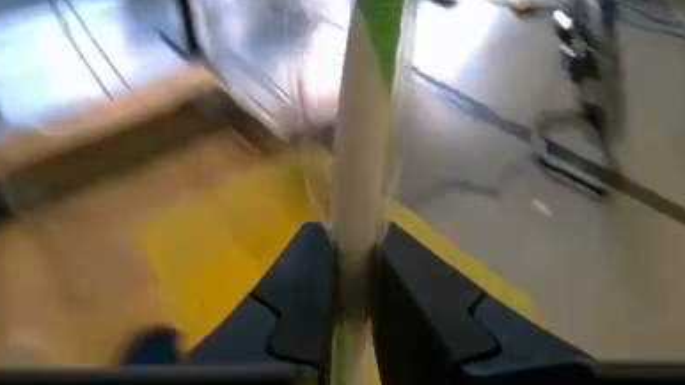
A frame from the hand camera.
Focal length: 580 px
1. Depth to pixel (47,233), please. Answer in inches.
21.5
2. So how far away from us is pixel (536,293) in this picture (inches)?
61.5
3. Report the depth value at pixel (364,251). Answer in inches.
3.8
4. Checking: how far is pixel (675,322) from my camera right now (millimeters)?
1486
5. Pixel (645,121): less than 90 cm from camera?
Nope.
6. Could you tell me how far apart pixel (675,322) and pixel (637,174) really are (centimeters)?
58.8
